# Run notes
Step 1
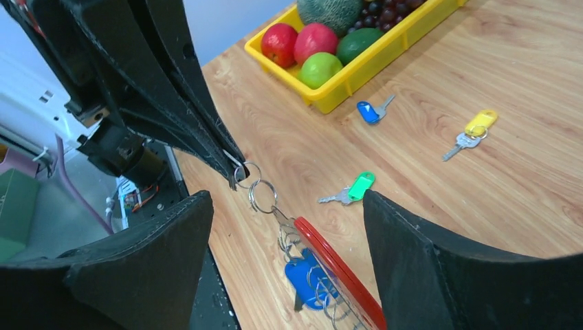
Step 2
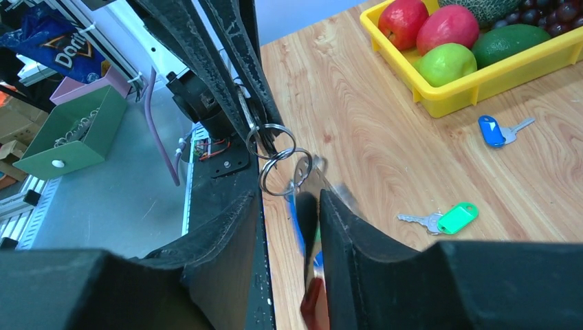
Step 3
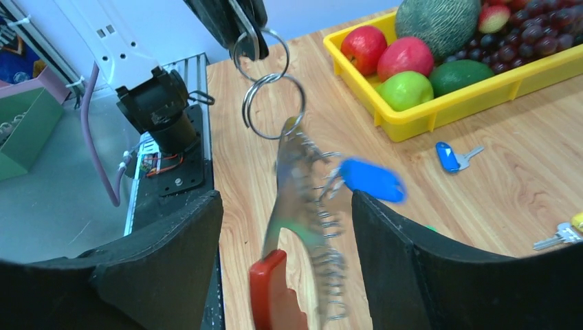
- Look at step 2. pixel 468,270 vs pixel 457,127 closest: Pixel 468,270.
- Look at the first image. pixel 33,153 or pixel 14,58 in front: Pixel 14,58.
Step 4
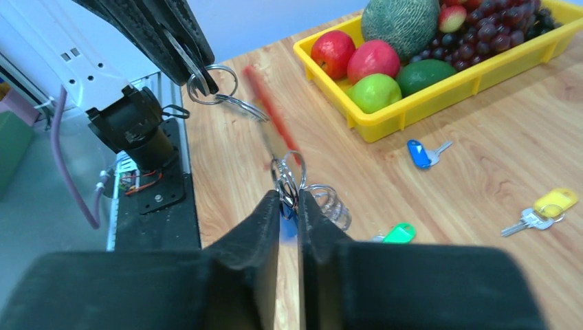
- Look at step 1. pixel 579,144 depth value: 32.2cm.
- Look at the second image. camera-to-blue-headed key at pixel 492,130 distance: 35.5cm.
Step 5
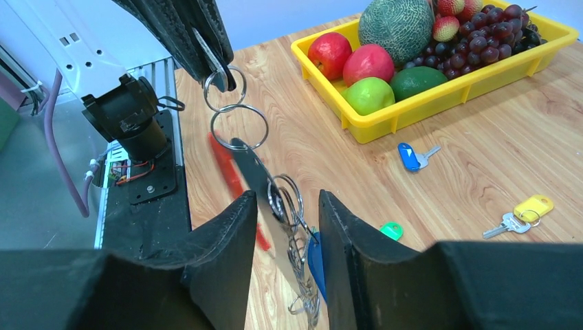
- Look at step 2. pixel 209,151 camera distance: 52.2cm.
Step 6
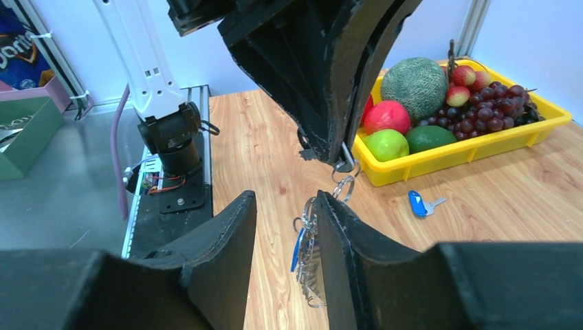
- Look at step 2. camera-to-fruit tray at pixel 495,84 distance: 37.0cm.
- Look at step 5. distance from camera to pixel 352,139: 44.7cm.
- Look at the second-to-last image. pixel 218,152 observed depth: 47.3cm.
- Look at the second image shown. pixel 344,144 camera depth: 43.6cm.
